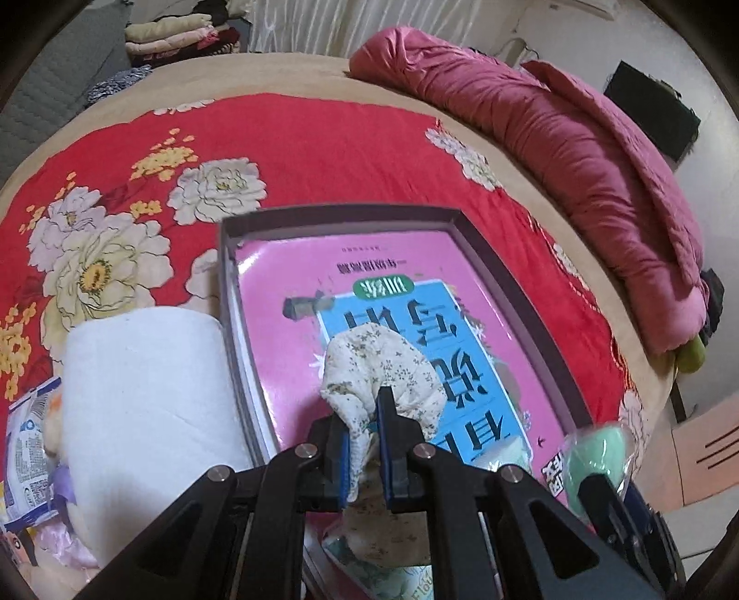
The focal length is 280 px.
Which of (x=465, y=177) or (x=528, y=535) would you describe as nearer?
(x=528, y=535)

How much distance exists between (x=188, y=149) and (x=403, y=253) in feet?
1.03

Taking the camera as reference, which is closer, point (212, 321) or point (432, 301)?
point (212, 321)

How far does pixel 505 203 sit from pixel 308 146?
300 millimetres

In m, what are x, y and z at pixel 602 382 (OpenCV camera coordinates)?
(0.267, 0.068, 0.234)

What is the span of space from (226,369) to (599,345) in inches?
15.43

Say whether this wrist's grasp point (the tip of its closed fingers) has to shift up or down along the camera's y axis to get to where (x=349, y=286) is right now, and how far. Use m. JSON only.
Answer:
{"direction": "up", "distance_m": 0.061}

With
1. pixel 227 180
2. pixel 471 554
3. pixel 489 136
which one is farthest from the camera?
pixel 489 136

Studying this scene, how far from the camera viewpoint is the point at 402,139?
15.78 inches

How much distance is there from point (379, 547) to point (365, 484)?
0.090 feet

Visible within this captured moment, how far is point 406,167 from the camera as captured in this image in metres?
0.35

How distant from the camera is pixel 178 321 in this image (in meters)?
0.09

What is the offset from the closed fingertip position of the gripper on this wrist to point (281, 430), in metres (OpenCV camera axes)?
(-0.046, 0.025, 0.013)

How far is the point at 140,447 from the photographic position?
63mm

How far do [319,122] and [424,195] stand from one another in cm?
21.8

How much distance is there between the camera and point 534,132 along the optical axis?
0.48 m

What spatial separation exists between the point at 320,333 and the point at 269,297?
4.3cm

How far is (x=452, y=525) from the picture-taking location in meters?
0.05

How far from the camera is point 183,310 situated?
0.10 meters

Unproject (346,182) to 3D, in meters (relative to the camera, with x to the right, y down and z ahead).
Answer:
(-0.023, -0.160, 0.296)

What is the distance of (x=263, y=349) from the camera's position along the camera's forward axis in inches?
6.50

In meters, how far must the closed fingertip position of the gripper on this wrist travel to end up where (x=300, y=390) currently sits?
0.05

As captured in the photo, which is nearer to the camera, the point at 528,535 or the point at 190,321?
the point at 528,535

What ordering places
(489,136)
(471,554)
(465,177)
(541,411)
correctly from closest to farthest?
(471,554), (541,411), (465,177), (489,136)

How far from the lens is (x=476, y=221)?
12.57 inches

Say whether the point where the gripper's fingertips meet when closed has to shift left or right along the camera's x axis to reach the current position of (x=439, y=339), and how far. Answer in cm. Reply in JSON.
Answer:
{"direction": "right", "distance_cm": 5.4}

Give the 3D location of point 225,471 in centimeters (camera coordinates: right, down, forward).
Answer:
(-4.0, 4.2, 6.5)
